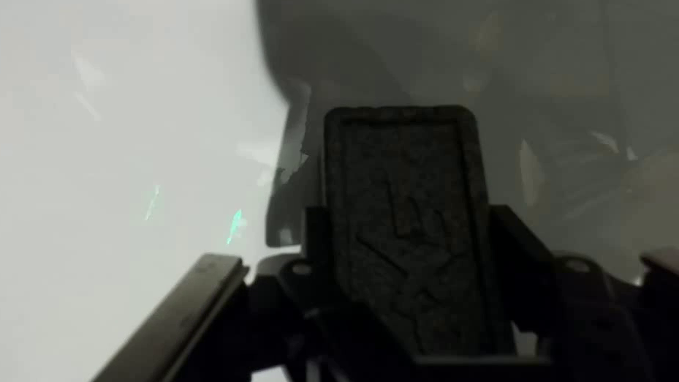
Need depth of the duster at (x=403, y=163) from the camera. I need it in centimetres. 16.9cm.
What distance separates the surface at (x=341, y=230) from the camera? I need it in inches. 6.1in.
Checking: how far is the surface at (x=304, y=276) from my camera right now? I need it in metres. 0.120m.
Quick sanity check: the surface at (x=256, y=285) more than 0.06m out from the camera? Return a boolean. True
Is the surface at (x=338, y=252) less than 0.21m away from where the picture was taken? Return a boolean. True
